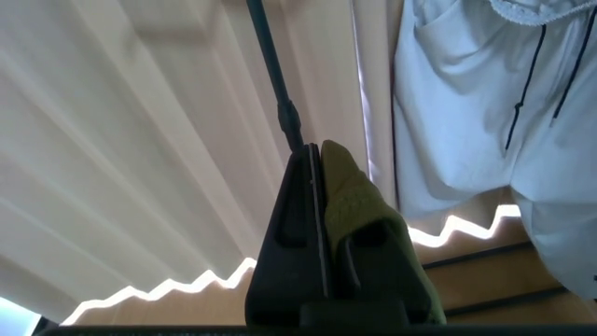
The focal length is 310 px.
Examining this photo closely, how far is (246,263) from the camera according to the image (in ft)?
4.057

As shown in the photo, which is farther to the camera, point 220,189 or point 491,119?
point 220,189

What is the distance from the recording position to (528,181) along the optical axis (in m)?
0.595

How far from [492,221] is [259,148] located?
2.891 ft

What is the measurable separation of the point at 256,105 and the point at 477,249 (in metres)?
0.963

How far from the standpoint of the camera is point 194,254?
113.6 cm

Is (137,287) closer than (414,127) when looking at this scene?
No

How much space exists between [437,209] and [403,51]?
48.4cm

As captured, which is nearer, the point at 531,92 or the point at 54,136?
the point at 531,92

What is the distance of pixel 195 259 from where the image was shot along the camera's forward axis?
116.2 cm

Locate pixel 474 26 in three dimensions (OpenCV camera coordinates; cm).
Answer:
(30.3, -24.0, 51.6)

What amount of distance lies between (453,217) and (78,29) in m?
1.266

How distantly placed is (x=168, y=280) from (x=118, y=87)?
34.81 inches

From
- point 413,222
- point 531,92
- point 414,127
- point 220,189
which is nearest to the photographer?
point 531,92

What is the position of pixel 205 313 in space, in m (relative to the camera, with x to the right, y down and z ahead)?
(-0.366, 0.588, 1.222)

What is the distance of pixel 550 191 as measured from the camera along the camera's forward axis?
0.582 metres

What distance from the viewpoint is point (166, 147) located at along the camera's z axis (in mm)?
795

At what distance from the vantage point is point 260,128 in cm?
76.3

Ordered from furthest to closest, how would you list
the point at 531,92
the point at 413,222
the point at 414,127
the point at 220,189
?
the point at 413,222
the point at 220,189
the point at 414,127
the point at 531,92

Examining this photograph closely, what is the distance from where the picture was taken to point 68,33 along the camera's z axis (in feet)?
1.913

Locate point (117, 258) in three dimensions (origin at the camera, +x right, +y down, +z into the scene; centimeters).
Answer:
(-66.1, 33.5, 111.6)

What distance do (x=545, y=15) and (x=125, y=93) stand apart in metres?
0.777

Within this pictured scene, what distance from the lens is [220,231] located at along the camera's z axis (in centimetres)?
106.0
